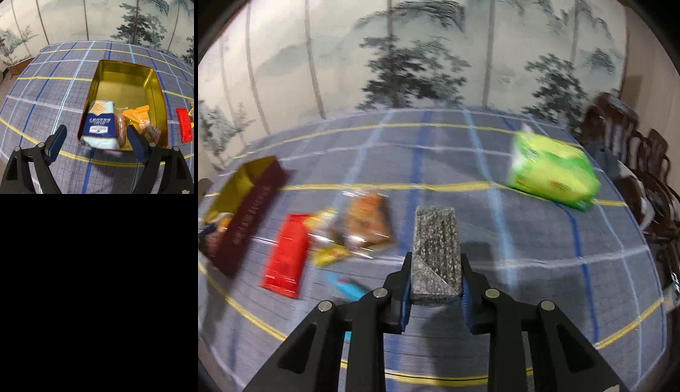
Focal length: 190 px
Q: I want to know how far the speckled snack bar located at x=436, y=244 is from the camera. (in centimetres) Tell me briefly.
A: Looks like 10.4 centimetres.
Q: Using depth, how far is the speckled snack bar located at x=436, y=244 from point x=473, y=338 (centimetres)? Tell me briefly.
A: I get 9.3 centimetres.
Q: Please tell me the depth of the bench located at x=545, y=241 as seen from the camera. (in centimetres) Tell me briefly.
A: 18.3 centimetres or so.
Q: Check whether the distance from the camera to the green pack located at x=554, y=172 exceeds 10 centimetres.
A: yes
